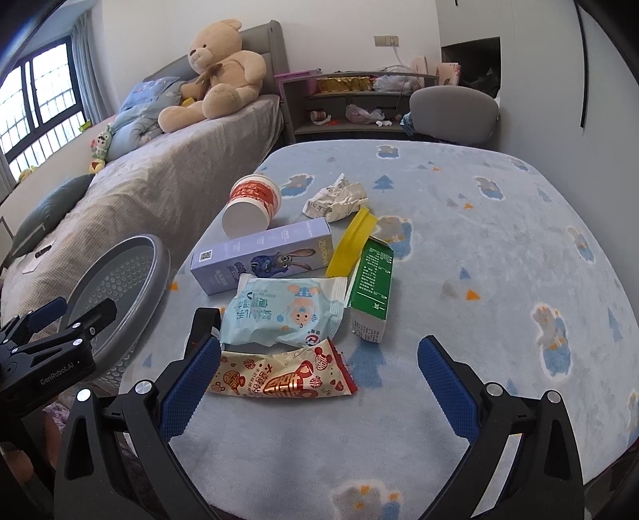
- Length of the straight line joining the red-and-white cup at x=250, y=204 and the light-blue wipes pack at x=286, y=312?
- approx 12.4 centimeters
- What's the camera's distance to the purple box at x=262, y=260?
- It's about 23.9 centimeters away.
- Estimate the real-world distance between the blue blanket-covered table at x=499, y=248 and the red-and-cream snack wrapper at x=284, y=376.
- Estimated: 28.4 centimeters.
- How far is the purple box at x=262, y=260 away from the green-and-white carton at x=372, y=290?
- It comes to 11.5 centimeters.
